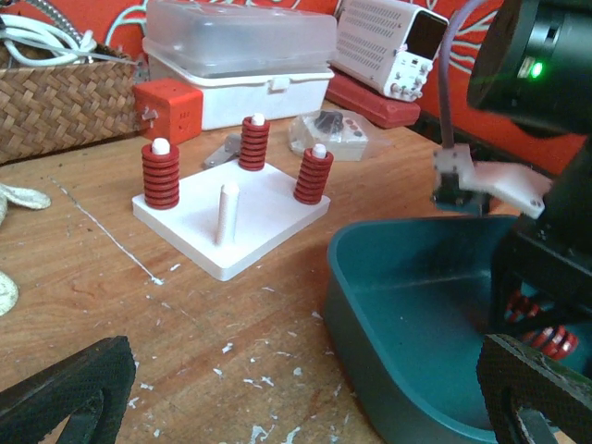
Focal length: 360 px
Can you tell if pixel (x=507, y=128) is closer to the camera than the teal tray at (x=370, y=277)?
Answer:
No.
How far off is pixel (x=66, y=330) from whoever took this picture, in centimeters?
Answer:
23 cm.
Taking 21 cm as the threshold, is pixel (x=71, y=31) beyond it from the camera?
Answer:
Yes.
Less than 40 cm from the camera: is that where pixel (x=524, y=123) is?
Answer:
Yes.
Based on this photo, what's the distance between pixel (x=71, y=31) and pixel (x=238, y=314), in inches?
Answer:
14 in.
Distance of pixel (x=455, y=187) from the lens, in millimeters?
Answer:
250 mm.
